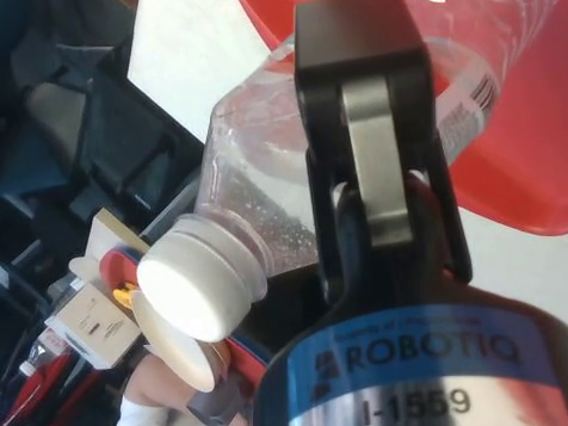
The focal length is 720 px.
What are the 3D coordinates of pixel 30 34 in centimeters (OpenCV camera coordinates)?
(-90.7, -64.1, 259.5)

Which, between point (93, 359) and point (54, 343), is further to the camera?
point (54, 343)

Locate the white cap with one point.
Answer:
(193,286)

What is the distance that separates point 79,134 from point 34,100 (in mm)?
153

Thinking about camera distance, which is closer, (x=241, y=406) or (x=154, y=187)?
(x=241, y=406)

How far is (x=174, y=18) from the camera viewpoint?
1.783ft

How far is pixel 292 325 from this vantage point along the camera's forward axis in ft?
5.550

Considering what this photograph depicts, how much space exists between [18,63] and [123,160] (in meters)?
1.052

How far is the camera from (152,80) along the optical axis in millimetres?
634

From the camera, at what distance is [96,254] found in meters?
1.390

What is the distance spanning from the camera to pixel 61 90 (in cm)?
210.3

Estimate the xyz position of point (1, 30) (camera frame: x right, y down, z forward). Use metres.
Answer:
(-0.722, -0.468, 1.859)

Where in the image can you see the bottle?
(473,12)

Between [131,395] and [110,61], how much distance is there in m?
0.799

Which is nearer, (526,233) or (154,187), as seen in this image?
(526,233)

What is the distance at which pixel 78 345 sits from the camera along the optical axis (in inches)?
55.42

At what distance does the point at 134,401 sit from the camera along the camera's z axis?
5.728ft

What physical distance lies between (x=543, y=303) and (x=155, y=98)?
1.211ft

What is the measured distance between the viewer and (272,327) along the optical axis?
1646 mm
